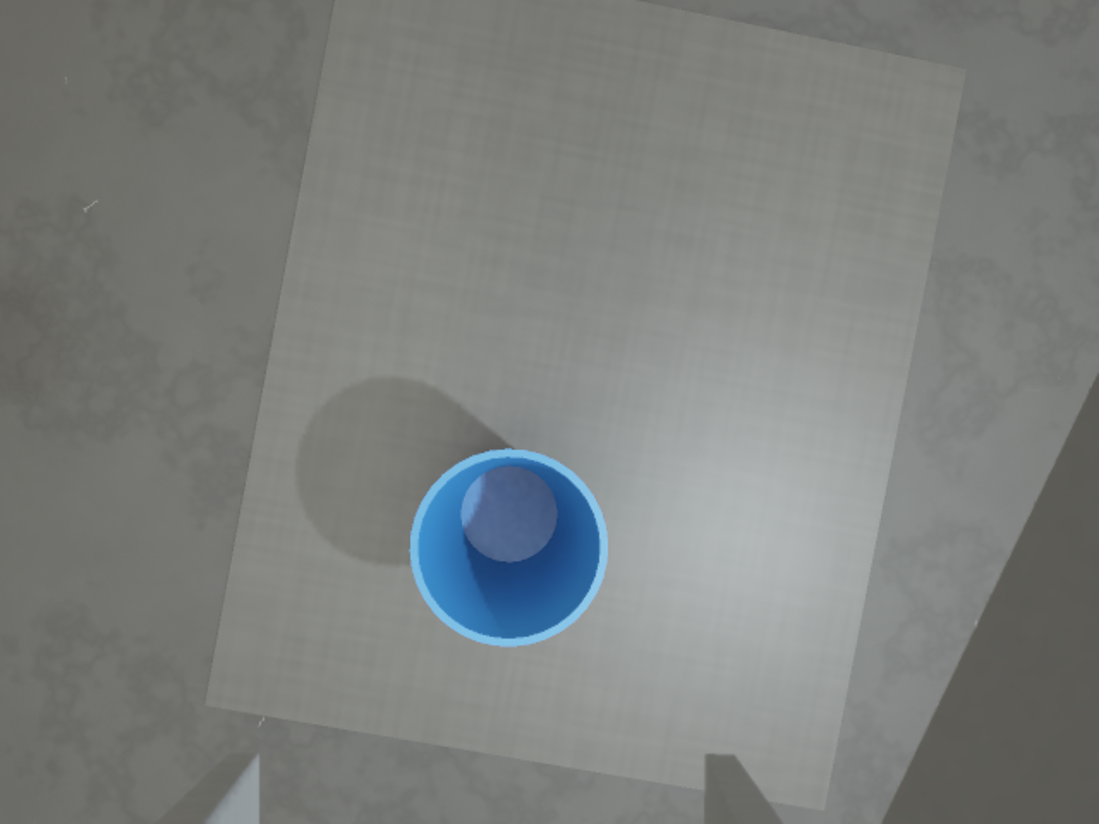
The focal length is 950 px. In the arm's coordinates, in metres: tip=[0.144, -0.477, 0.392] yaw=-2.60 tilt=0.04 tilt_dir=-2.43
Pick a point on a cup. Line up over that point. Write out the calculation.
Cup: pixel (509, 548)
Going straight down, the gripper lands at: (499, 539)
Gap right in the image ≈ 0.005 m
Gap up in the image ≈ -0.004 m
Image right, in the arm's axes = (cos(yaw), sin(yaw)) = (cos(-2.60), sin(-2.60)) = (-0.857, -0.516)
Image up, in the arm's axes = (-sin(yaw), cos(yaw)) = (0.516, -0.857)
Move = gap right × image right + gap up × image up = 0.005 × (-0.857, -0.516) + (-0.004) × (0.516, -0.857) = (-0.006, 0.001) m
Target = tip + move = (0.144, -0.477) + (-0.006, 0.001) = (0.138, -0.476) m
Distance to move = √((-0.006)² + 0.001²) = 0.006 m
Lined up already (within 0.02 m)? 0.006 < 0.02, so yes
